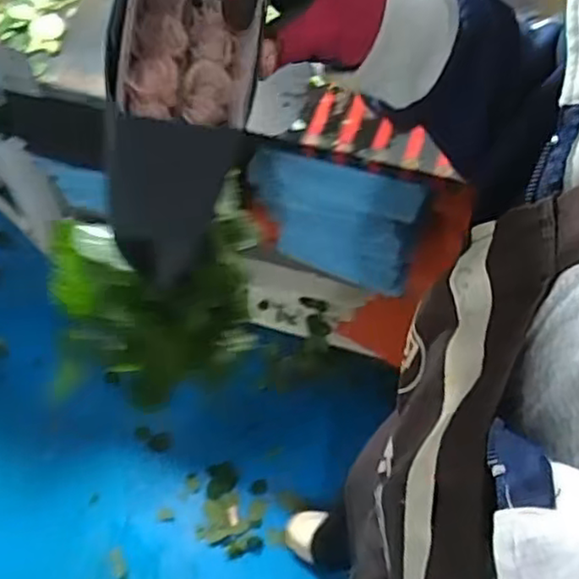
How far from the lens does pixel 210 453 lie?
1.552 m

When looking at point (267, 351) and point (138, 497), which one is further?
point (267, 351)

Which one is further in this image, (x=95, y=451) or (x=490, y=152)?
(x=95, y=451)

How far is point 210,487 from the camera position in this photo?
1.505 metres

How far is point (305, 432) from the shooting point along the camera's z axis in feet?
5.064

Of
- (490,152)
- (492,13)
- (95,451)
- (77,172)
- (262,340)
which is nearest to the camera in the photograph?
(492,13)

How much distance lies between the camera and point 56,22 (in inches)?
45.68

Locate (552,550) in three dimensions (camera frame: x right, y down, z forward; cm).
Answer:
(7.4, 7.3, 18.9)

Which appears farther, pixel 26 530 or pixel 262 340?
pixel 262 340

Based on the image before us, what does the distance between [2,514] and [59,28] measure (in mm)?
1043

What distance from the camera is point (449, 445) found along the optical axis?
296 millimetres

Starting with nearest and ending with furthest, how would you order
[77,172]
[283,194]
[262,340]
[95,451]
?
[283,194] < [77,172] < [95,451] < [262,340]

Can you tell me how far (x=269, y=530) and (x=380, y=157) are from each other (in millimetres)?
878

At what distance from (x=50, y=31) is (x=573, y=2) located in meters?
1.045

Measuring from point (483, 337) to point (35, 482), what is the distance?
4.779 ft

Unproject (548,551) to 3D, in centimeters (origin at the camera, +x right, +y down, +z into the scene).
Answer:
(7.3, 7.4, 19.0)

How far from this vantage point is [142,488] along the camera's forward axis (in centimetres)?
151.8

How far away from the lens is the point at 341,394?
5.142ft

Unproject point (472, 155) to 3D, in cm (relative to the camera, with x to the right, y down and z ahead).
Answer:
(13.0, -9.6, 47.3)

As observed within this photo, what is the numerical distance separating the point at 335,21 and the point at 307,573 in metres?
1.300

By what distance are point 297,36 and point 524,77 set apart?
0.191 metres

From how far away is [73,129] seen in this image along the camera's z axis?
125.9 cm

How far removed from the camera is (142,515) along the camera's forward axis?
1.486 m
